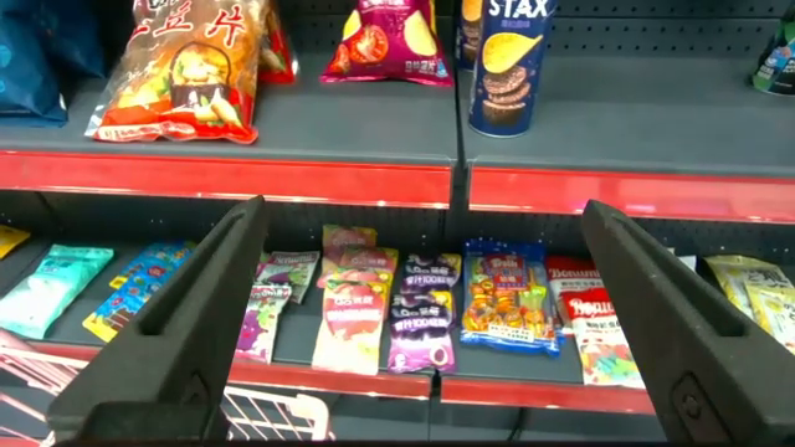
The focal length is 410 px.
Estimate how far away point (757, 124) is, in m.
0.441
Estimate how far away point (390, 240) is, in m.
0.866
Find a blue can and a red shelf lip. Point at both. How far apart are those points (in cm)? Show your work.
Blue can: pixel (495, 116), depth ~ 41.1 cm
Red shelf lip: pixel (313, 181), depth ~ 39.9 cm
Difference in the image plane ~ 19.2 cm
Depth difference = 41.1 - 39.9 = 1.2 cm
Total distance = sqrt(difference in the image plane**2 + depth difference**2) = sqrt(19.2**2 + 1.2**2) = 19.2 cm
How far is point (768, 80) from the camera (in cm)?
49.8
